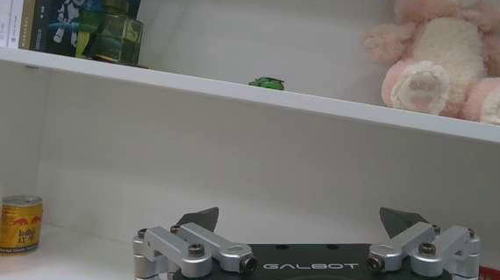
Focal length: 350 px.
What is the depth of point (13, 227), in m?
0.579
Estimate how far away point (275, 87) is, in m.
0.505
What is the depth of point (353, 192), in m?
0.636
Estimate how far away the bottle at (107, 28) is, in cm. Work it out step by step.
Physical size ≈ 10.0 cm
Edges: (79, 24), (141, 34)
Size in the image = √((141 − 79)² + (34 − 24)²) = 63 px
Depth = focal length × physical size / size in the image = 350 × 10.0 / 63 = 55.6 cm
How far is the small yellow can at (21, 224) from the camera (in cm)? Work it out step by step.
Physical size ≈ 9.6 cm
Edges: (21, 196), (21, 252)
Size in the image = 252 − 196 = 56 px
Depth = focal length × physical size / size in the image = 350 × 9.6 / 56 = 60.0 cm
